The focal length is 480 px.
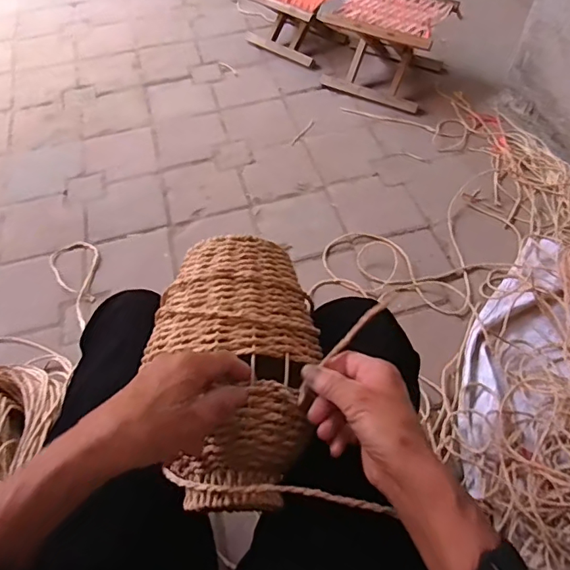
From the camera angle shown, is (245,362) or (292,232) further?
(292,232)

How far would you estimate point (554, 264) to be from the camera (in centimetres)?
108.8

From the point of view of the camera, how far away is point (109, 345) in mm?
513

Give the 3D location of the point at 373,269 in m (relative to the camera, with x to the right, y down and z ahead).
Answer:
(0.204, -0.039, 1.103)

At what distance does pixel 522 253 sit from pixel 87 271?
1.02 meters

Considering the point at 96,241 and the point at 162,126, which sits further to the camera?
the point at 162,126

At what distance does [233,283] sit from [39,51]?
166.4 cm

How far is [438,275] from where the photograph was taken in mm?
1111

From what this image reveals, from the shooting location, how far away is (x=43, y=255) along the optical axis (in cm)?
115.4

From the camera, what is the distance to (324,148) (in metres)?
1.35

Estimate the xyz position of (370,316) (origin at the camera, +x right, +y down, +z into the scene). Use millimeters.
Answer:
(78, 27, 446)

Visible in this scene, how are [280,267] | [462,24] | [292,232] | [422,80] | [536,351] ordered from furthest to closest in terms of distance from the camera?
[462,24], [422,80], [292,232], [536,351], [280,267]

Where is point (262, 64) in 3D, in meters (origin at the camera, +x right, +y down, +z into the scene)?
(-0.077, -0.755, 1.585)

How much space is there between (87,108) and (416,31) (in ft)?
3.37

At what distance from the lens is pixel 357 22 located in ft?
4.28

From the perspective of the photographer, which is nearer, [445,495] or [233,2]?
[445,495]

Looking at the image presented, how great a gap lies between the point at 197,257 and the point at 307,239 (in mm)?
681

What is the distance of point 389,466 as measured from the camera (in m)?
0.36

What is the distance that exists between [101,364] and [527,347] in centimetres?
85.2

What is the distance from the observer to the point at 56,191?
4.219ft

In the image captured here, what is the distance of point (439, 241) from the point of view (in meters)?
1.17

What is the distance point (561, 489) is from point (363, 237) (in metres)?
0.62

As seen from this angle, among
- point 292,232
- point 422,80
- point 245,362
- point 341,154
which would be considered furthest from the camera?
point 422,80
